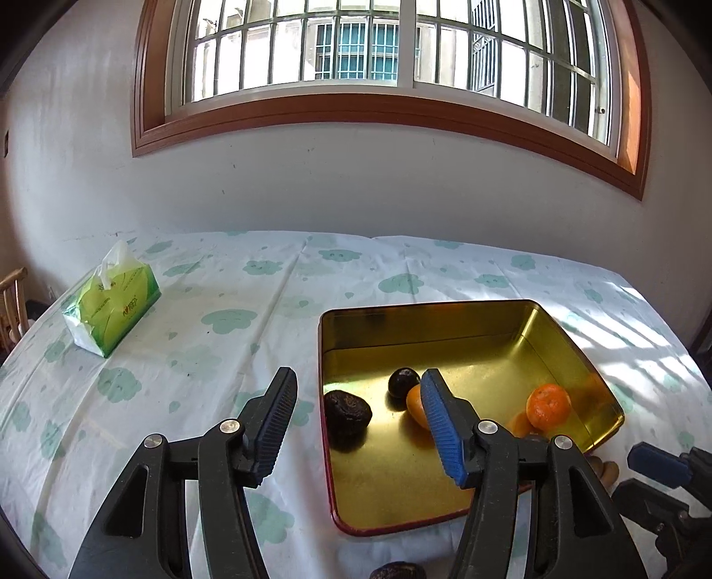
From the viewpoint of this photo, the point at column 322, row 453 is 17.4 centimeters away.
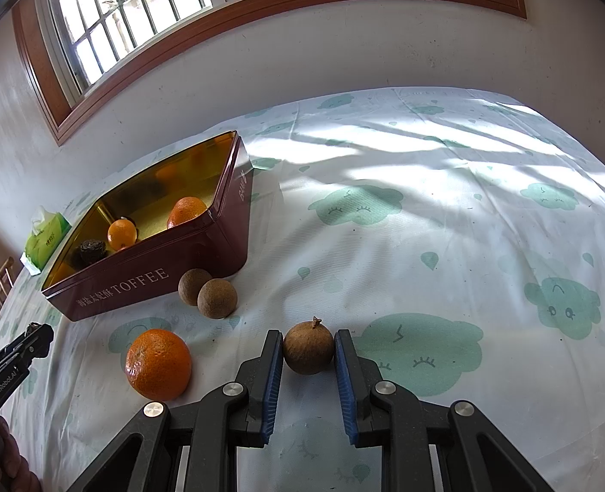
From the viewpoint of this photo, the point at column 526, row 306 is 10.4 centimeters away.
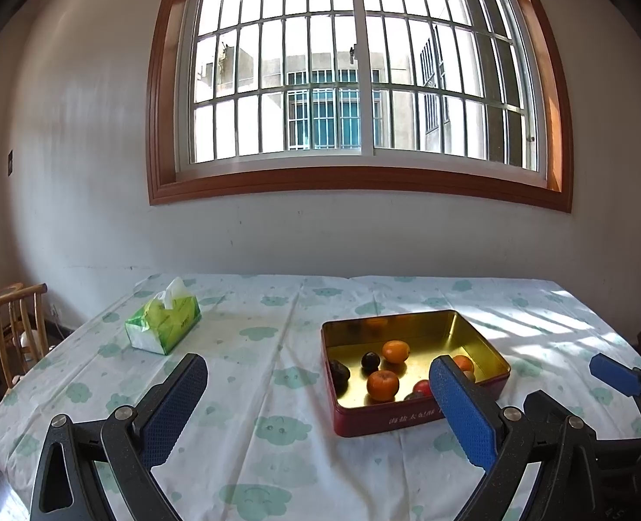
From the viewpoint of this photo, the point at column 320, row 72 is 83.5 centimeters away.
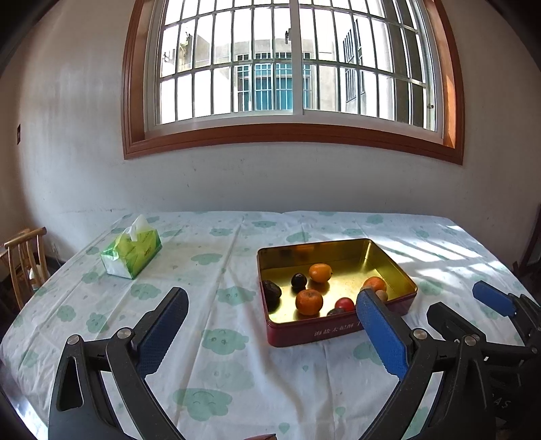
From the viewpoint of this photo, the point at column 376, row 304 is 9.1 centimeters away.
